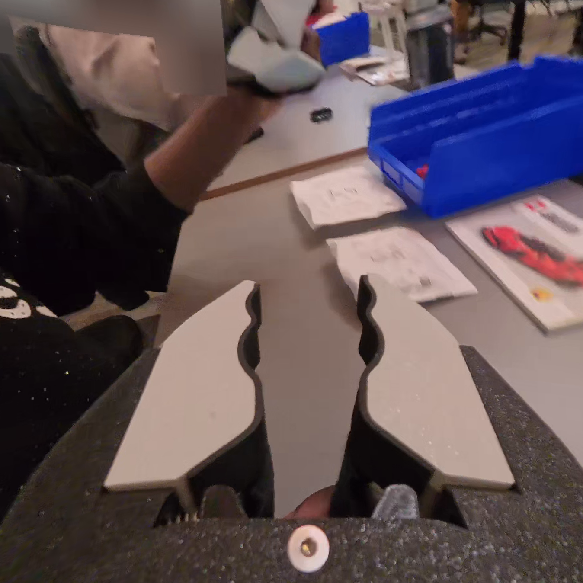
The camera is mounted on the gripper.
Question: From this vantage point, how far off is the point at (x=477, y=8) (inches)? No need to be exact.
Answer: About 174 inches from the camera.

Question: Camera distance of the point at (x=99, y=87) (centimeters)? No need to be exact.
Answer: I'd estimate 86 centimeters.

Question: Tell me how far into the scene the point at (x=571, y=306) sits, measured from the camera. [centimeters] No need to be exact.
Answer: 29 centimeters.

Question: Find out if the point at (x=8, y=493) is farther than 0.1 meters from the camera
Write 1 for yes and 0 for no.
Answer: 1

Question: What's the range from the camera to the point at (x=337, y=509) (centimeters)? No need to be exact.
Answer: Around 22 centimeters.

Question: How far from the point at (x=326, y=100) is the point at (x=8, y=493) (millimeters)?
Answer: Close to 1101 millimeters.

